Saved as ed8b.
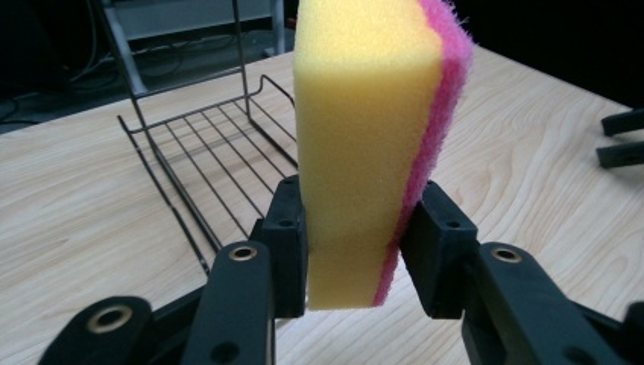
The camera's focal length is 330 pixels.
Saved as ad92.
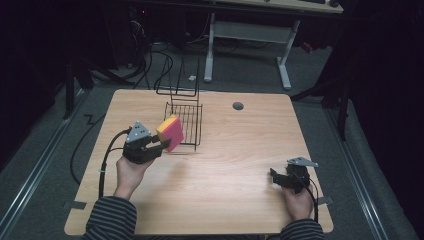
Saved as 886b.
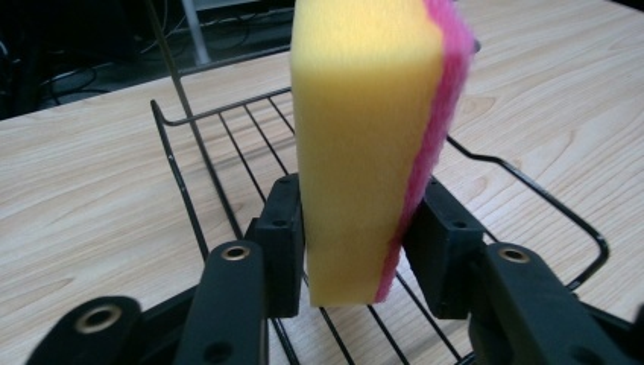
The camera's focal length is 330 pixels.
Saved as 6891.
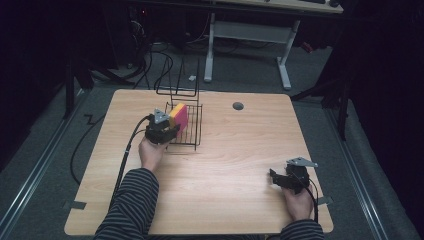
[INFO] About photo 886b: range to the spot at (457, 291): 8 centimeters
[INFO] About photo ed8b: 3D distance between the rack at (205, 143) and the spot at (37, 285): 18 centimeters
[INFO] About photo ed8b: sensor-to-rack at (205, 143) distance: 34 centimeters
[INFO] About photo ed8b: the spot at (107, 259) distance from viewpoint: 24 centimeters
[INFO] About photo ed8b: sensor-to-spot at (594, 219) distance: 30 centimeters
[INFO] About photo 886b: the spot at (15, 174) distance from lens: 23 centimeters
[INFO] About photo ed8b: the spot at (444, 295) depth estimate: 8 centimeters
